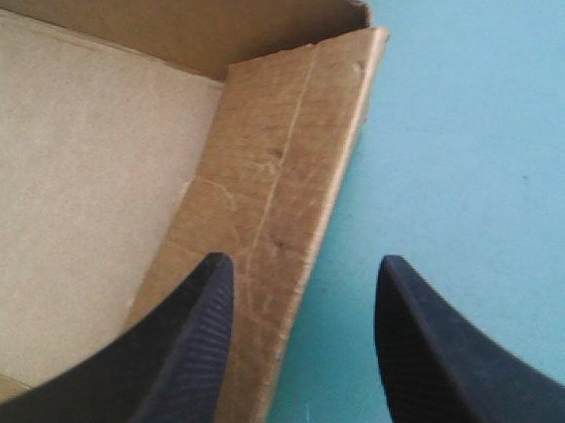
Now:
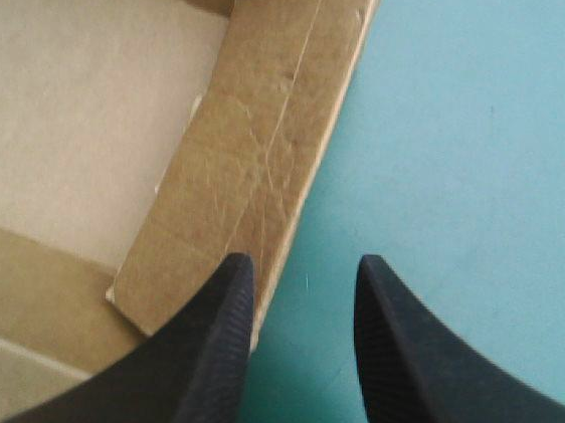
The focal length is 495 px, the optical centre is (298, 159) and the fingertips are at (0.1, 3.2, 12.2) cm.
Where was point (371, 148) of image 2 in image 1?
[382, 230]
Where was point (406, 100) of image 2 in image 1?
[422, 170]
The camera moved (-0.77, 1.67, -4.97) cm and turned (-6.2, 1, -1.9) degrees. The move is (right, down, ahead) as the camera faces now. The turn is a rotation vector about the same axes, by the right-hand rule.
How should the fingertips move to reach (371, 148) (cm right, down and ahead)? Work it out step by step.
Same point in image 1: (382, 230)
Lens distortion: small
With the camera's turn undone = (382, 230) rotated by (6.2, -1, 1.9) degrees = (371, 178)
Disparity in y = 178 − 148 = 30 px
Pixels from centre = 178 − 159 = 19 px
Depth = (focal length × move down − pixels from centre × move ahead) / disparity = (495 × 1.67 − 19 × (-4.97)) / 30 = (826.65 − (-94.43)) / 30 = 921.08 / 30 = 30.7 cm
Right of the camera = (x − centre x) × depth / focal length = (371 − 298) × 30.7 / 495 = 4.5 cm
Down from the camera = (y − centre y) × depth / focal length = (148 − 159) × 30.7 / 495 = -0.7 cm
From the fingertips = (right, down, depth) − fingertips = (4.5, -0.7, 30.7) − (0.1, 3.2, 12.2) = (4.4, -3.9, 18.5) cm
Is that point where the fingertips would close? no
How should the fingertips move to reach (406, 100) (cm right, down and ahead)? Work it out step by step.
Same point in image 1: (422, 170)
Lens distortion: small
With the camera's turn undone = (422, 170) rotated by (6.2, -1, 1.9) degrees = (414, 120)
Disparity in y = 120 − 100 = 20 px
Pixels from centre = 120 − 159 = -39 px
Depth = (focal length × move down − pixels from centre × move ahead) / disparity = (495 × 1.67 − (-39) × (-4.97)) / 20 = (826.65 − 193.83) / 20 = 632.82 / 20 = 31.6 cm
Right of the camera = (x − centre x) × depth / focal length = (406 − 298) × 31.6 / 495 = 6.9 cm
Down from the camera = (y − centre y) × depth / focal length = (100 − 159) × 31.6 / 495 = -3.8 cm
From the fingertips = (right, down, depth) − fingertips = (6.9, -3.8, 31.6) − (0.1, 3.2, 12.2) = (6.8, -7.0, 19.4) cm
Is that point where the fingertips would close? no
